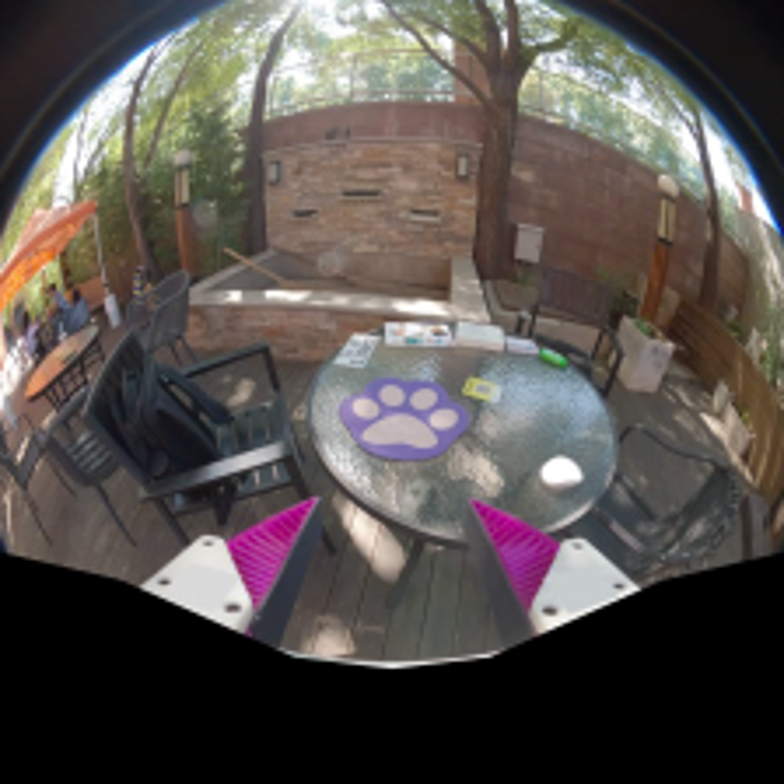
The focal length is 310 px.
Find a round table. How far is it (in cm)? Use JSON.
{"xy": [526, 474], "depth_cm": 53.4}
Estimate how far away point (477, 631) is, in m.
0.82
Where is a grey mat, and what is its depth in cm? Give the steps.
Position in the image: (414, 414)
Edge pixels: (344, 420), (467, 420)
Apparent span = 467 − 344 = 123 px
Physical span ≈ 26.2 cm
Distance = focal length × physical span ÷ apparent span = 310 × 26.2 ÷ 123 = 66.0 cm
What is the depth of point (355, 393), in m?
0.71
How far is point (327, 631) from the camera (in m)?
0.81
